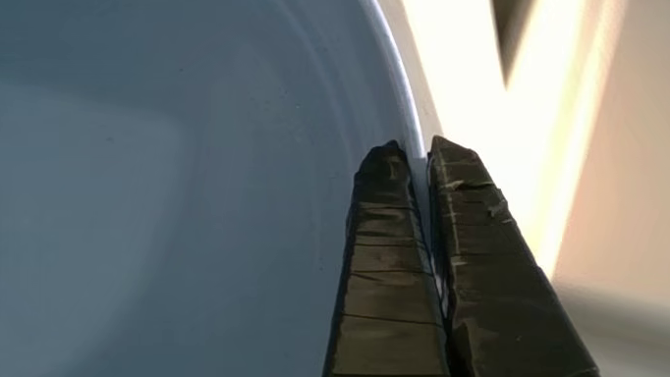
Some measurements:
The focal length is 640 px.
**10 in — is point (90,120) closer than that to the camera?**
Yes

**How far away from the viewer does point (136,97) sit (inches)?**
6.6 in

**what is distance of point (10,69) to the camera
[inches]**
6.9 in

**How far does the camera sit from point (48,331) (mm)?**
174 mm

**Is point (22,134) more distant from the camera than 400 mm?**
No

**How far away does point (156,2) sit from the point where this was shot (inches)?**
6.3 in

